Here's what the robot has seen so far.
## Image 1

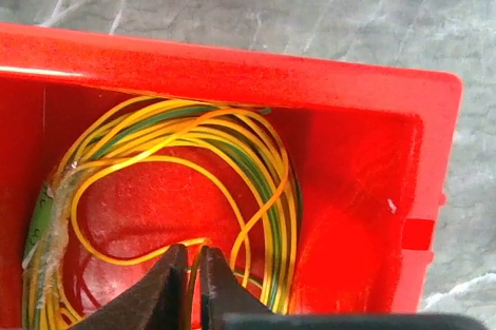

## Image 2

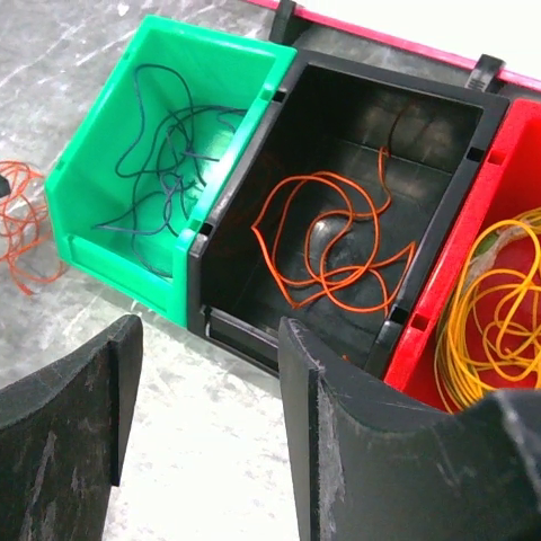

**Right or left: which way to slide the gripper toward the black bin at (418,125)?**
Right.

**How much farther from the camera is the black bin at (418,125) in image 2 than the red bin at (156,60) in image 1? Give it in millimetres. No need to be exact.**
195 millimeters.

